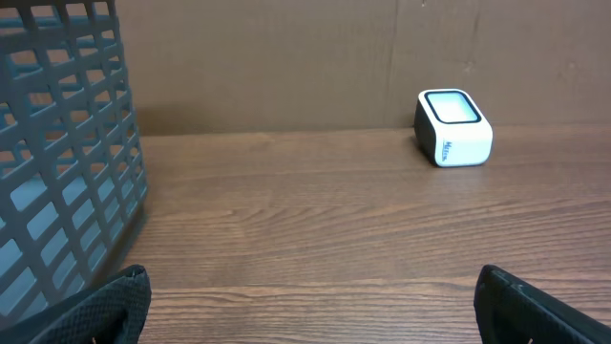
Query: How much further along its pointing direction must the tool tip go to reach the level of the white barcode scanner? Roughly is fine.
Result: 37 cm
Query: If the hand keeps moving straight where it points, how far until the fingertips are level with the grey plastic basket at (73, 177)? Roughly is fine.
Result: 13 cm
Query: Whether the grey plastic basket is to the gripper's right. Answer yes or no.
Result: No
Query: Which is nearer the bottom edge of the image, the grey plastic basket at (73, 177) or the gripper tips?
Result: The gripper tips
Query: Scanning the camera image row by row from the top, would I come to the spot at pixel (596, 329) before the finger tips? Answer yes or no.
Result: No
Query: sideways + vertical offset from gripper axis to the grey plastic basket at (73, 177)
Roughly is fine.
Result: Left: 17 cm / down: 3 cm
